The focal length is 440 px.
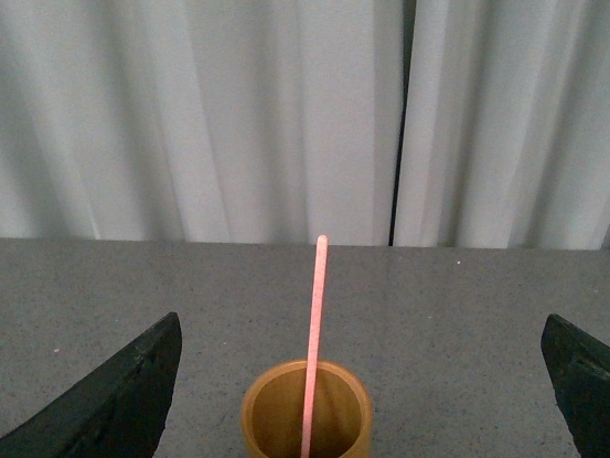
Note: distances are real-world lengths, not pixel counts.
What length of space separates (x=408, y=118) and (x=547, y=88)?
0.171 m

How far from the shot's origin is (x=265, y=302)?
1.809 feet

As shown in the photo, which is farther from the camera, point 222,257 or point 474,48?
point 222,257

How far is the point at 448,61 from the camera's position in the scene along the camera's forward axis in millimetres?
512

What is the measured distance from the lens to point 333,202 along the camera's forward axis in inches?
24.89

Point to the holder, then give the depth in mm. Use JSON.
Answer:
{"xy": [344, 423], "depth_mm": 295}

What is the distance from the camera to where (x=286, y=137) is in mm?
616

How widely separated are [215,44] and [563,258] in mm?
549

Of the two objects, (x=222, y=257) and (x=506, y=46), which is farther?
(x=222, y=257)

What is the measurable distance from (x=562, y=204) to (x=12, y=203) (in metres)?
0.835

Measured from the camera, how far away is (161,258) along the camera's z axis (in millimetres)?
646

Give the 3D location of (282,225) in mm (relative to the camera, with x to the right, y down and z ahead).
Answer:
(-34, -5, 689)

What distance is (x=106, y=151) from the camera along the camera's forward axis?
2.042ft

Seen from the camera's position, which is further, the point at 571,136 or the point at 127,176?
the point at 127,176

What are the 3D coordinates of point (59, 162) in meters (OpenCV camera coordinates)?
(-0.377, -0.102, 0.679)

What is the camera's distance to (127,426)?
7.9 centimetres

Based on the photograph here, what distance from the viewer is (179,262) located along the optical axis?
25.05 inches

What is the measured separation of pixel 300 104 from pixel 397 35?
147 mm
